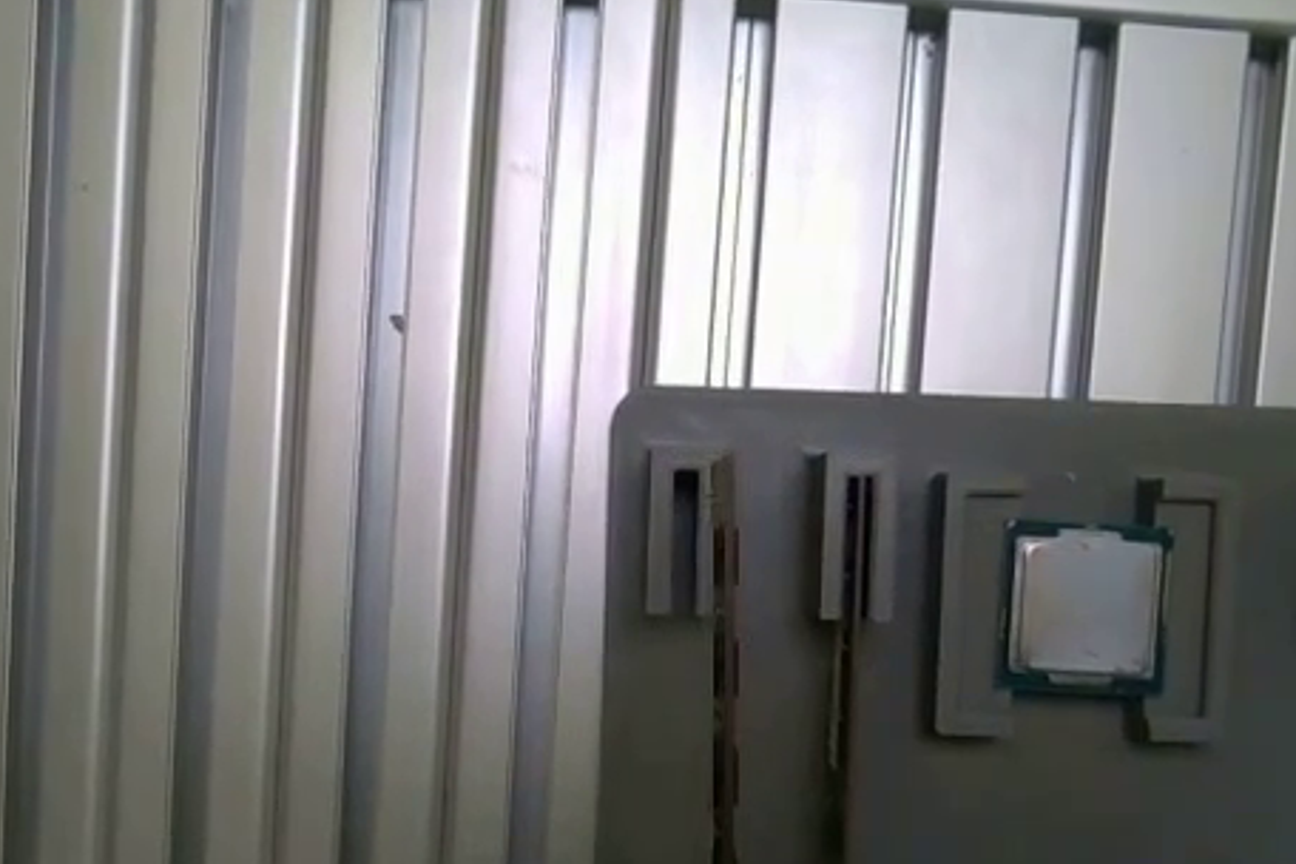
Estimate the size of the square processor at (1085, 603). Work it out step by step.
Physical span ≈ 3.6 cm
Edges: (1081, 691), (1090, 527)
Span in the image = sqrt((1090 - 1081)^2 + (691 - 527)^2) = 164 px
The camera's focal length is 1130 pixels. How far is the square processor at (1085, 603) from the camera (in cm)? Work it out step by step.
Distance = focal length * physical span / span in the image = 1130 * 3.6 / 164 = 24.8 cm
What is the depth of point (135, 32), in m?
0.253
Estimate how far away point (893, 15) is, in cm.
25.3
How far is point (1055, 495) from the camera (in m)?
0.249
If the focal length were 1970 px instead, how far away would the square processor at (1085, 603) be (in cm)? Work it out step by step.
Distance = focal length * physical span / span in the image = 1970 * 3.6 / 164 = 43.2 cm
